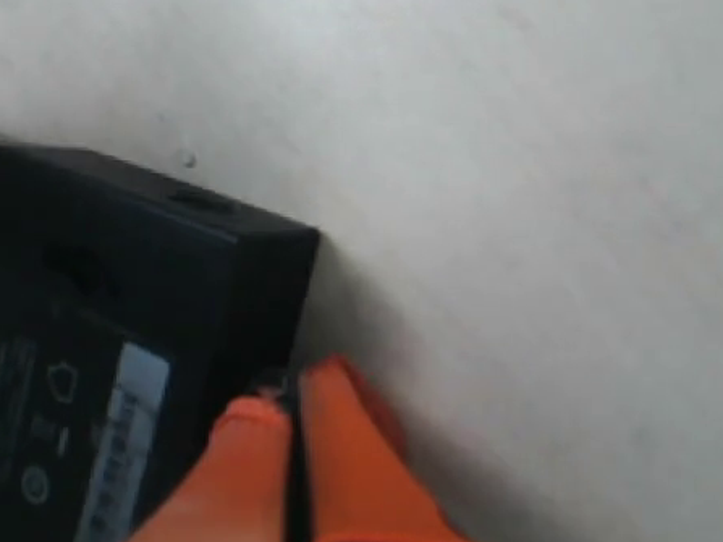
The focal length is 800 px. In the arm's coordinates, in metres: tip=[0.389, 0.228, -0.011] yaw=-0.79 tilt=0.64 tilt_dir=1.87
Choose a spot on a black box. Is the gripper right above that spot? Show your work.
Black box: at (131, 295)
Spot straight below the gripper: (306, 418)
Offset right in the image ≈ -0.016 m
Offset up in the image ≈ 0.020 m
Image right, in the arm's axes = (cos(yaw), sin(yaw)) = (cos(-0.79), sin(-0.79)) = (0.704, -0.710)
Image up, in the arm's axes = (-sin(yaw), cos(yaw)) = (0.710, 0.704)
Move = offset right * image right + offset up * image up = -0.016 * (0.704, -0.710) + 0.020 * (0.710, 0.704) = (0.003, 0.025) m
Goal = tip + move = (0.389, 0.228) + (0.003, 0.025) = (0.392, 0.253) m
Length of the move = sqrt(0.003^2 + 0.025^2) = 0.025 m
Lined up (within 0.02 m)? 0.025 >= 0.02, so no
